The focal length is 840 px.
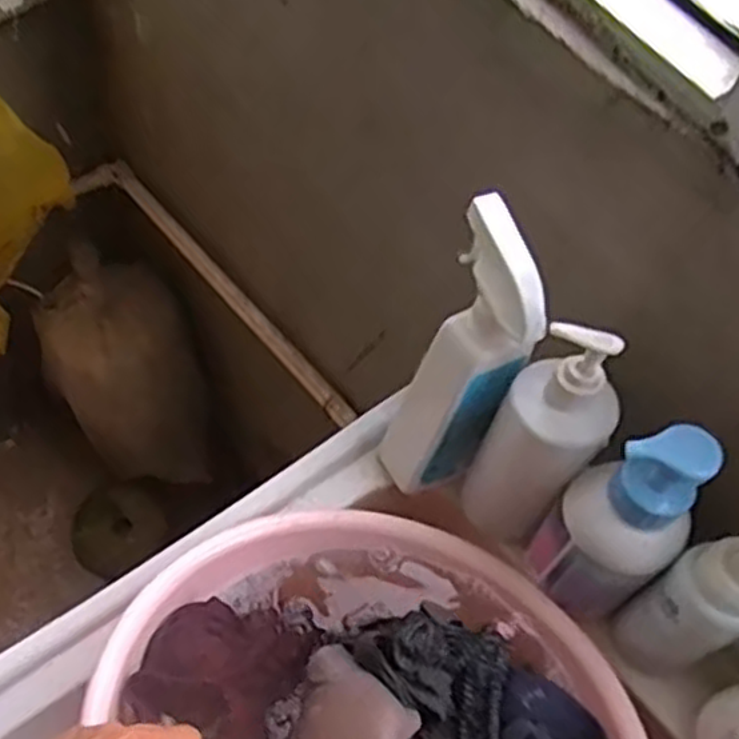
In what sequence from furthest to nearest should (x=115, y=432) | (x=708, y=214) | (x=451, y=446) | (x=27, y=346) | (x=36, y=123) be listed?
(x=27, y=346) → (x=115, y=432) → (x=36, y=123) → (x=451, y=446) → (x=708, y=214)

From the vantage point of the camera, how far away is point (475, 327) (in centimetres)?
57.8

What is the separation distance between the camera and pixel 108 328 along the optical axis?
127.5 cm

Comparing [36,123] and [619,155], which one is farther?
[36,123]

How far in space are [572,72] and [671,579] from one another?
32.6 centimetres

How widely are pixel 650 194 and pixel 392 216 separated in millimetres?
328

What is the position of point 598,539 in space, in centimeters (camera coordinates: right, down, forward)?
(14.6, 11.4, 57.9)

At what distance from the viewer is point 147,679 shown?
52.8cm

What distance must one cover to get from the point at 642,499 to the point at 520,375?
0.11 metres

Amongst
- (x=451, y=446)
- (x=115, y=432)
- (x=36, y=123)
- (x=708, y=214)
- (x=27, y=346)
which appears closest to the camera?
(x=708, y=214)

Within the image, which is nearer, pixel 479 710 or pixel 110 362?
pixel 479 710

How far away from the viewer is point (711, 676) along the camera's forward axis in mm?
642

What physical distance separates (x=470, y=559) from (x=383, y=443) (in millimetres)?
122

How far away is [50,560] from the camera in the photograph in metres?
1.45

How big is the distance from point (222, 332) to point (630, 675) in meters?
0.92

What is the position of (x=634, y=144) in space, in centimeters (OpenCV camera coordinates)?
(15.0, -12.9, 54.7)

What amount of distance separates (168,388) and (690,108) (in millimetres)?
1032

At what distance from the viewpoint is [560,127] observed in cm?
59.0

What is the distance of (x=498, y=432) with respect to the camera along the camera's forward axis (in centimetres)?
61.5

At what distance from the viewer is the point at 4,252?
1036mm

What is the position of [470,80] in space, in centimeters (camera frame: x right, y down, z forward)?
(6.6, -20.1, 63.8)

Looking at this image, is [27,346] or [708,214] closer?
[708,214]

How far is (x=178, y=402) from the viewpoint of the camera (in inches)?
56.04
